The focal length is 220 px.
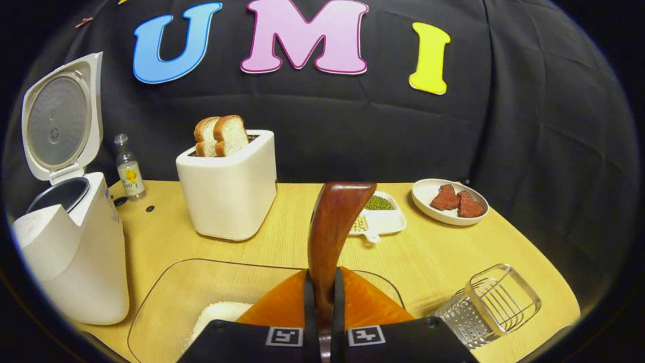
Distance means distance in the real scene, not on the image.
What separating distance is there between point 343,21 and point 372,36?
0.098 m

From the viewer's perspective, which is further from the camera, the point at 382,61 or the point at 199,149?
the point at 382,61

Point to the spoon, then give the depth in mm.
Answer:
[331, 231], 102 mm

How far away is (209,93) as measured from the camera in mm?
495

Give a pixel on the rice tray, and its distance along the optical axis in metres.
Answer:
(180, 305), 0.191 metres

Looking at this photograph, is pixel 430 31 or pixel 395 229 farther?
pixel 430 31

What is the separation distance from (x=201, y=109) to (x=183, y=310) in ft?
1.853

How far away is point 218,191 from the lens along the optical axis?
0.281 metres

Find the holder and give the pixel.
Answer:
(488, 309)

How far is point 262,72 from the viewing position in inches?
19.42

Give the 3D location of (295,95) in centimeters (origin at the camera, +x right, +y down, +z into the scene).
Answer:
(-7.4, -26.6, 54.0)

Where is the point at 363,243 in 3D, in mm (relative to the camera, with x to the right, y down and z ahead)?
(69, 119, 341)

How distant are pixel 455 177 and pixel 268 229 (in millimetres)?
759

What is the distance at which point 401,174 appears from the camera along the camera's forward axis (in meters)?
0.706

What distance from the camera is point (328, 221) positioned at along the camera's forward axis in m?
0.101

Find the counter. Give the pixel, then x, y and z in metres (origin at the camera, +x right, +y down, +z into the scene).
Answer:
(441, 252), at (0.204, 0.140, 0.307)

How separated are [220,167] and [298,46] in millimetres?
453

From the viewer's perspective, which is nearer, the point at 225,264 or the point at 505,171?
the point at 225,264

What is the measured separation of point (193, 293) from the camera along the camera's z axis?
21.7 centimetres

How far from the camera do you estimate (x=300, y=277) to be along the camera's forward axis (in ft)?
0.401

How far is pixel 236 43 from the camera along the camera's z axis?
44.0 centimetres
